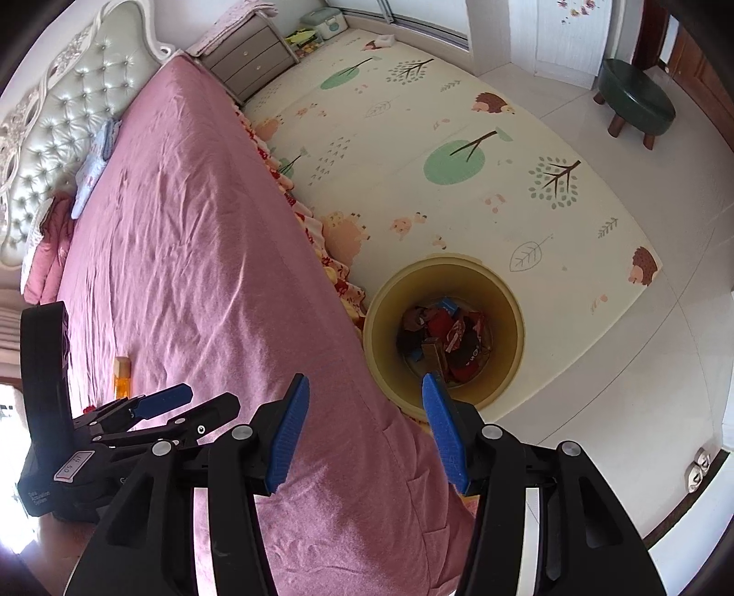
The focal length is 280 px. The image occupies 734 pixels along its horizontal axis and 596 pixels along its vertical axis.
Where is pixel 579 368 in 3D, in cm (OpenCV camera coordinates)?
(57.9, 16.3, 58.9)

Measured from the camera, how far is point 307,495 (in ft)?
0.76

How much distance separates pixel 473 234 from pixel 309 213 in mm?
468

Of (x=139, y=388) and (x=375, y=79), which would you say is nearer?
(x=139, y=388)

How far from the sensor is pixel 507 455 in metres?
0.07

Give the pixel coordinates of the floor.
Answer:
(642, 390)

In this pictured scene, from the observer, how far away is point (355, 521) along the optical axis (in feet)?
0.71

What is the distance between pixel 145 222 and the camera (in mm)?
417

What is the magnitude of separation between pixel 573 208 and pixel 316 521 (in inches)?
36.82

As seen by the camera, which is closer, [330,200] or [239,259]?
[239,259]

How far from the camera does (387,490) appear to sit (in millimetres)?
255

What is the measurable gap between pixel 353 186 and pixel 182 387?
82.1 centimetres

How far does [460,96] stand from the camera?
788 mm

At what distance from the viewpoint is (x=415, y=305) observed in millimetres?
682

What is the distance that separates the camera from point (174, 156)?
1.389 feet

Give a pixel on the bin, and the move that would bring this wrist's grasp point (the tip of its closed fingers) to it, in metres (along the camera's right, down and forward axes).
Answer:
(514,321), offset (0.255, -0.014, 0.306)

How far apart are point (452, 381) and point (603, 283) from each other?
526 mm

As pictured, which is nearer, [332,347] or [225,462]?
[225,462]

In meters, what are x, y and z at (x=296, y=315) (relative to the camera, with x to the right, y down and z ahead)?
(-0.085, 0.008, 0.341)
